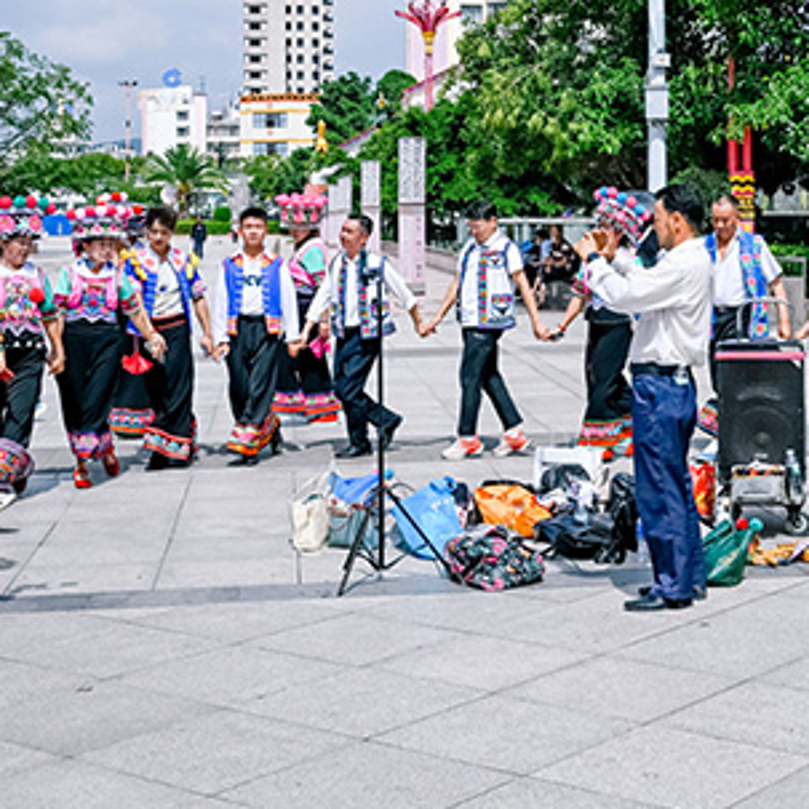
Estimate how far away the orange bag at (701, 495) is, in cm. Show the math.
Opposite edges: (701, 459), (706, 523)
Actual size ≈ 33.7 cm
Size in pixels = √((706 - 701)² + (523 - 459)²) = 64 px
Focal length ≈ 1390 px
Distance from the camera = focal length × actual size / size in pixels = 1390 × 33.7 / 64 = 731.9 cm
